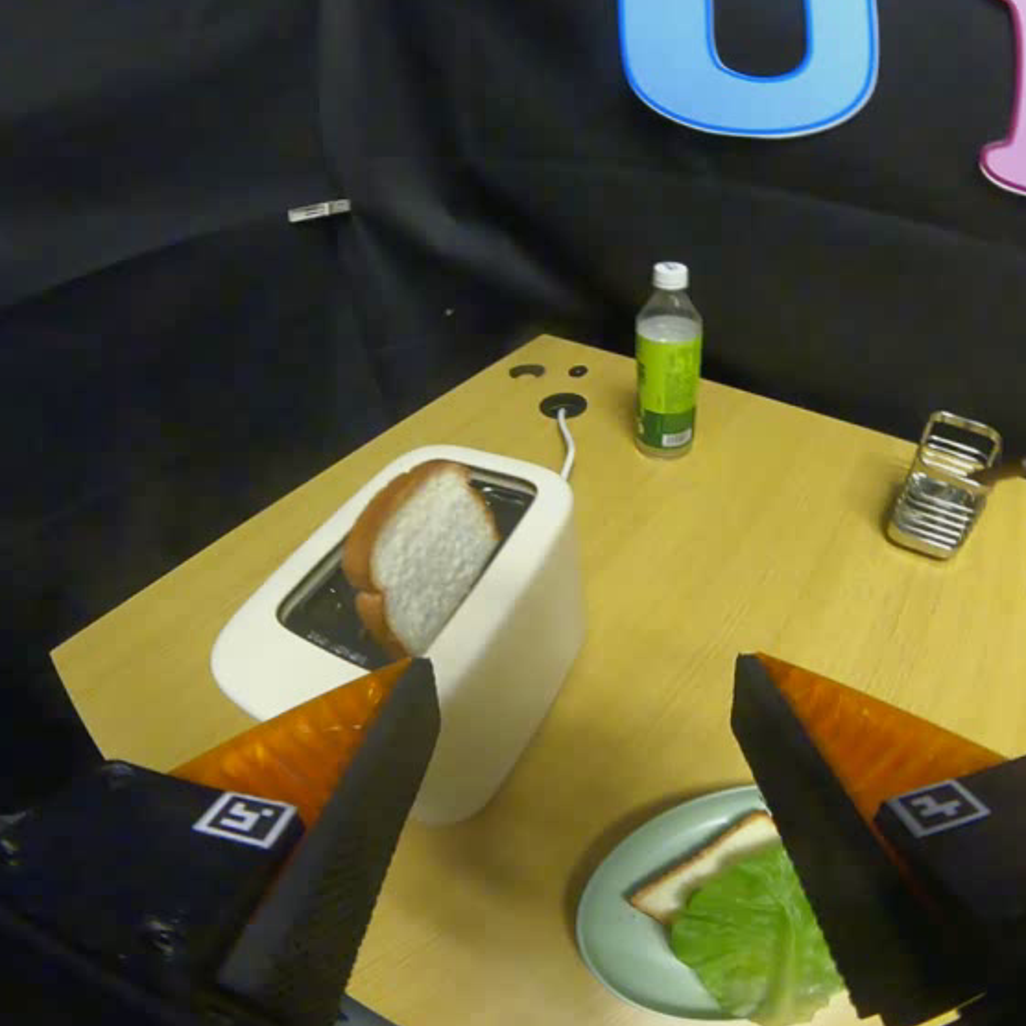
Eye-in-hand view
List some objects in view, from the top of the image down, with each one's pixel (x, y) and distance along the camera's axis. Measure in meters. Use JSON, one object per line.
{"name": "green plastic bottle", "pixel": [668, 325], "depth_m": 0.556}
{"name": "bread slice", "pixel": [425, 539], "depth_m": 0.255}
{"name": "white toaster", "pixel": [502, 659], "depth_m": 0.274}

